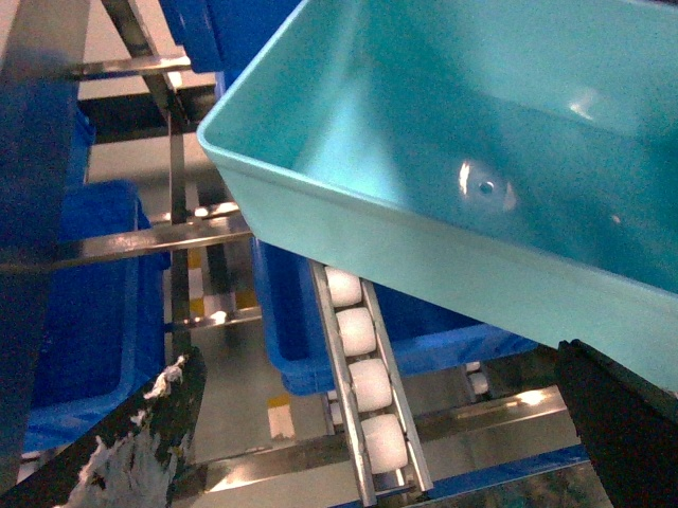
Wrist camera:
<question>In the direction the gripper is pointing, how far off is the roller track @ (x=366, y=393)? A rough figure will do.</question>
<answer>10 cm</answer>
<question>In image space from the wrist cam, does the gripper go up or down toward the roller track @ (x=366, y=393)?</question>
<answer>down</answer>
